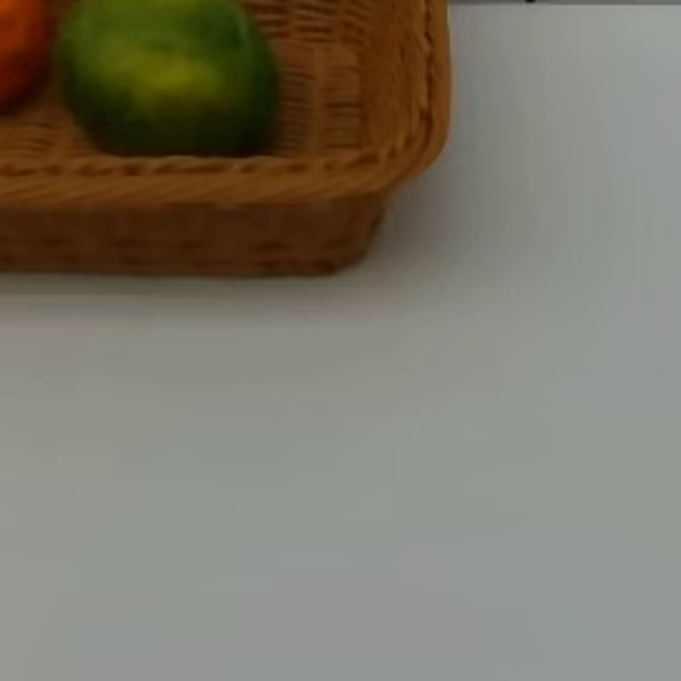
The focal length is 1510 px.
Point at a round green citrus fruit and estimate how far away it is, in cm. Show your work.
Location: (169, 69)
Endpoints: (56, 64), (275, 64)
Size in pixels = 275 - 56 = 219 px
Real size ~ 7.8 cm
Distance = focal length * real size / size in pixels = 1510 * 7.8 / 219 = 53.8 cm
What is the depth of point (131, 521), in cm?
47.3
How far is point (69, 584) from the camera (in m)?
0.457
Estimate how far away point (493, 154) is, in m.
0.592
